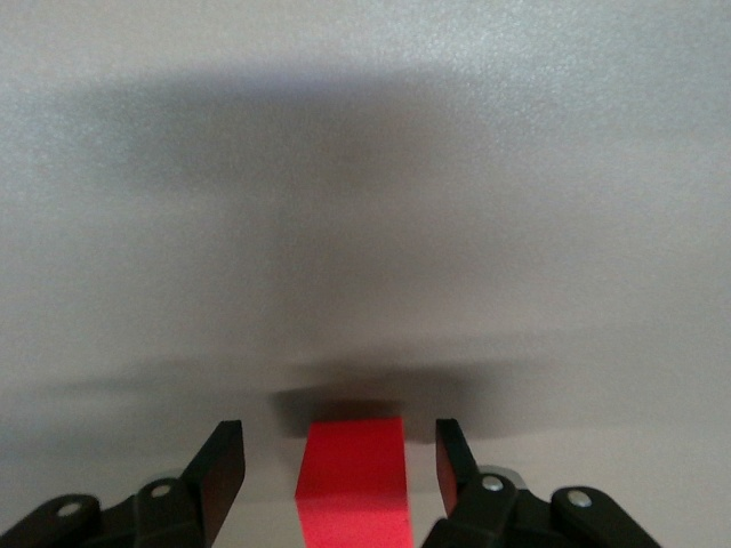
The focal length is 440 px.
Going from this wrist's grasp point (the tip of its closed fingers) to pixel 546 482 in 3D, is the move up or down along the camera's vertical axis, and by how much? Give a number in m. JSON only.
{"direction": "down", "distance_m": 0.021}

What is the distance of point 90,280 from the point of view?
0.146m

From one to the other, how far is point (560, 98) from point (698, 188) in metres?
0.051

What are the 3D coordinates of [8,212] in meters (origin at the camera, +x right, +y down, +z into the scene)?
(-0.114, -0.020, 0.139)

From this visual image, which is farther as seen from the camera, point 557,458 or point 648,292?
point 557,458

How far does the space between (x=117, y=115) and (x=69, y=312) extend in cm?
7.0

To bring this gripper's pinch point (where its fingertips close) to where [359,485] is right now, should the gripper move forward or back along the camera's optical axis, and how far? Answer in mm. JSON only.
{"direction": "back", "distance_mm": 26}

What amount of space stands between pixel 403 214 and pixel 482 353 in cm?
5.6

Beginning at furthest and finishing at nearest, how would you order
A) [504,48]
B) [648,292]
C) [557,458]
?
[557,458] → [648,292] → [504,48]

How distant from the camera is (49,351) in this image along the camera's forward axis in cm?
15.7

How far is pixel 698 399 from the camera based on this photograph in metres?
0.156

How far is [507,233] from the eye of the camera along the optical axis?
137mm

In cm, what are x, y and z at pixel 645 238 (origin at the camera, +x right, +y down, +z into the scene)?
(8.6, -1.2, 13.6)

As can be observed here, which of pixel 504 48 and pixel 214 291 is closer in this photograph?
pixel 504 48

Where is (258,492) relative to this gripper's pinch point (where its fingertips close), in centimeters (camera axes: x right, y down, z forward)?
(-3.4, 2.8, 1.4)

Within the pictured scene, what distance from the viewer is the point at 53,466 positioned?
17.6 cm

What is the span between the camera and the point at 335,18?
0.117m

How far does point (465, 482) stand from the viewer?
116mm

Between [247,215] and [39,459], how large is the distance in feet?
0.450

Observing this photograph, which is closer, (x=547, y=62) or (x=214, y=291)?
(x=547, y=62)

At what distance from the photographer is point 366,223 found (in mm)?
137

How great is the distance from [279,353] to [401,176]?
74 millimetres

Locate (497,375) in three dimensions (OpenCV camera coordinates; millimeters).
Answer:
(45, 35, 155)

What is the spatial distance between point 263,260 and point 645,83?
4.80 inches

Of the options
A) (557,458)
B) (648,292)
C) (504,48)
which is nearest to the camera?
(504,48)

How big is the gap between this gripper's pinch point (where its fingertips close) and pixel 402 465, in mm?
30

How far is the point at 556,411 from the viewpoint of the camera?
0.160 m
